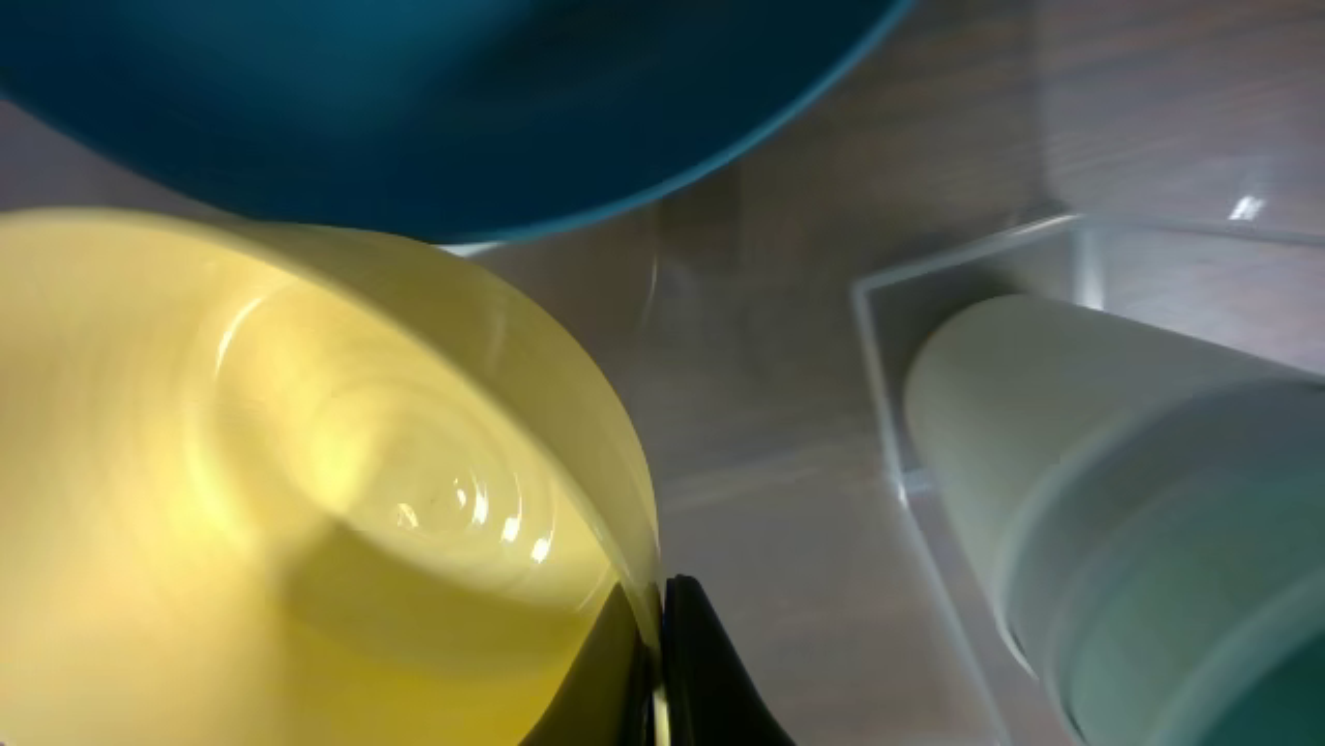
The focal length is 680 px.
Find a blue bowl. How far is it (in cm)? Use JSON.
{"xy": [444, 121], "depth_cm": 14.2}
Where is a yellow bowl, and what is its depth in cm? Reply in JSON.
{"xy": [328, 525], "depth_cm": 13.7}
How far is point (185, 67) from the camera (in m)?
0.132
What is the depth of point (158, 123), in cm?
12.3
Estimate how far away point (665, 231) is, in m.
0.194
